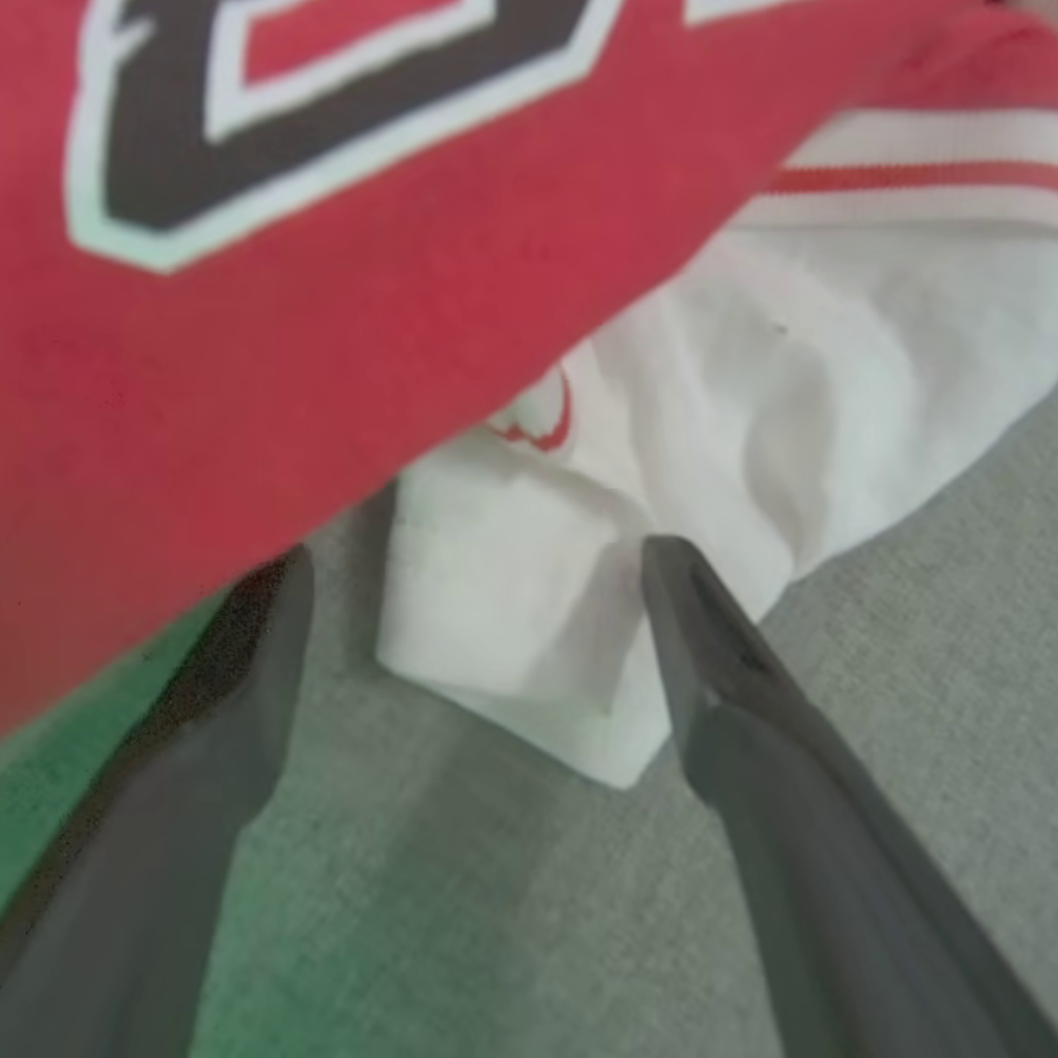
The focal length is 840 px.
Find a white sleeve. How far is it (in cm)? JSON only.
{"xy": [812, 377], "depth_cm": 9.9}
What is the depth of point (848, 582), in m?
0.124
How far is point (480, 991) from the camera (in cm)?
9.9
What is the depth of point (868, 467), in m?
0.101
